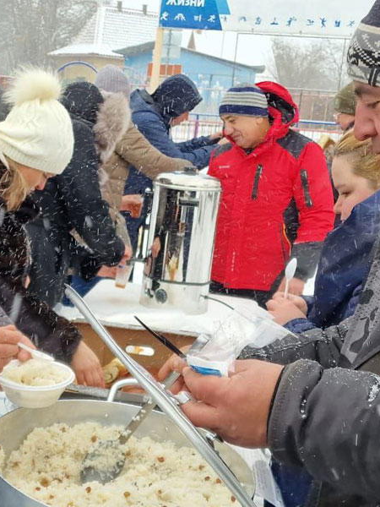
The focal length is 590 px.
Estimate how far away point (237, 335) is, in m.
1.410
